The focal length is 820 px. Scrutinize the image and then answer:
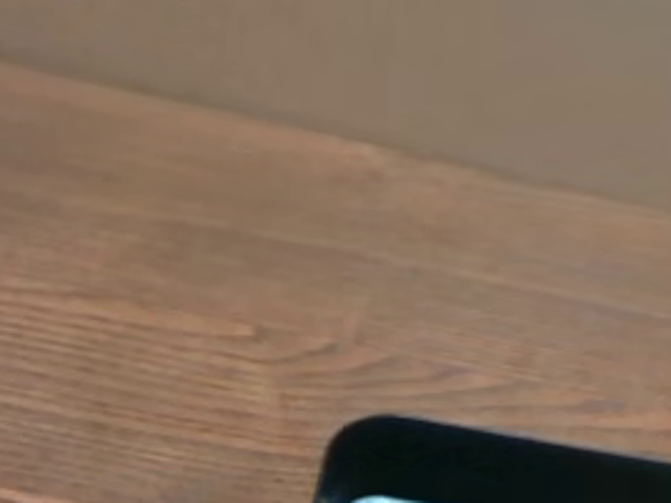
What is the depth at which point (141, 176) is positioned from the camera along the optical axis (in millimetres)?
527

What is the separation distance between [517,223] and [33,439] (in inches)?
12.94

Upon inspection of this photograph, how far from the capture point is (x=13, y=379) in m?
0.360

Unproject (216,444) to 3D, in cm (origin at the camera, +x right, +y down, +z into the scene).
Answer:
(-4.6, 7.7, 33.9)

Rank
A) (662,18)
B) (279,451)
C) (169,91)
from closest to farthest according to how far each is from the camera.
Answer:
(279,451)
(662,18)
(169,91)

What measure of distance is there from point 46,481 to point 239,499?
67 millimetres

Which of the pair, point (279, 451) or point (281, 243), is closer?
point (279, 451)

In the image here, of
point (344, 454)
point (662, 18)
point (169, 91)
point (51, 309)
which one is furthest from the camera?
point (169, 91)

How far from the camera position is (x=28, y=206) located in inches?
18.92

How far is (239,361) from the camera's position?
0.384 meters

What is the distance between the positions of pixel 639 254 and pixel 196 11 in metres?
0.356

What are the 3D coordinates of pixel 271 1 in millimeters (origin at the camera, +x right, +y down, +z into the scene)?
(-42, -176, 599)

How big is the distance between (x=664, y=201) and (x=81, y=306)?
0.422m

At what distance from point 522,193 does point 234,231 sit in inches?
8.61

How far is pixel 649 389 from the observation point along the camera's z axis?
0.400 meters

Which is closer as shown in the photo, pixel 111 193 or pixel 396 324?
pixel 396 324

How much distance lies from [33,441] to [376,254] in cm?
21.6

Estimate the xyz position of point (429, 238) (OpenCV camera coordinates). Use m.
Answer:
(0.060, -0.008, 0.510)

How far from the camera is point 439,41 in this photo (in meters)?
0.585

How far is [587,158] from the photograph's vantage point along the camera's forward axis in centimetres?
60.0

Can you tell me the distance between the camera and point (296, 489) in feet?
1.053

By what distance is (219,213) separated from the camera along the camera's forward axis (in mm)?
500
